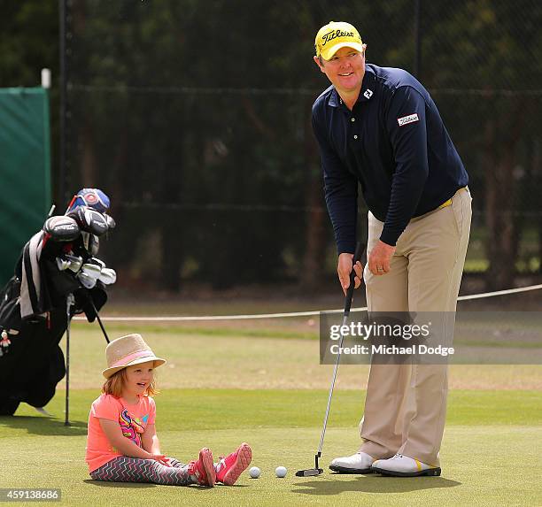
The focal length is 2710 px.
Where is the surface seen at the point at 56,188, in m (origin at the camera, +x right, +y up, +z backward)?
(-3.30, 0.99, -41.66)

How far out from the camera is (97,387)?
788 inches

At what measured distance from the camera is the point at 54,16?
44.2m

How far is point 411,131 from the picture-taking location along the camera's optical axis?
442 inches

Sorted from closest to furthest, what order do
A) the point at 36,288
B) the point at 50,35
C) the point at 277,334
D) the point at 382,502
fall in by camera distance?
the point at 382,502
the point at 36,288
the point at 277,334
the point at 50,35

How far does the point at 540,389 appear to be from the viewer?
66.3 feet

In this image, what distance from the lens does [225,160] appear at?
2997cm

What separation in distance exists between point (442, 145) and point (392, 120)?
483 millimetres

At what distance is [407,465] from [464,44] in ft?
58.6

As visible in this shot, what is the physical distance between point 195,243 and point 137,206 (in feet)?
2.47

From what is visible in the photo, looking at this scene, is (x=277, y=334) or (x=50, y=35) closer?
(x=277, y=334)

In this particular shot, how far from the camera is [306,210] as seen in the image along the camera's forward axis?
29391 mm

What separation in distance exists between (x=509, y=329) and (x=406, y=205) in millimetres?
16189

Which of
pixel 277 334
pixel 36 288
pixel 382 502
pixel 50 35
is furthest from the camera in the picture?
pixel 50 35

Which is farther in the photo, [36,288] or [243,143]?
[243,143]

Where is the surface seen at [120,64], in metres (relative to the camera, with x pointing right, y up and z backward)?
(-1.67, 2.09, -29.92)

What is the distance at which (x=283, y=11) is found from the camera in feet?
97.1

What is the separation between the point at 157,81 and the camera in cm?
2973

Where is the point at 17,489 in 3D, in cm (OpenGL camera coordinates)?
(-98, -92, -1048)

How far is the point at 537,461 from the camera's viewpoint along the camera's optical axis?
12297mm

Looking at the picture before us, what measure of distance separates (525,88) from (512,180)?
1.01 metres

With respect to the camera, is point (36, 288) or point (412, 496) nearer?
point (412, 496)

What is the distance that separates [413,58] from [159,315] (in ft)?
13.8
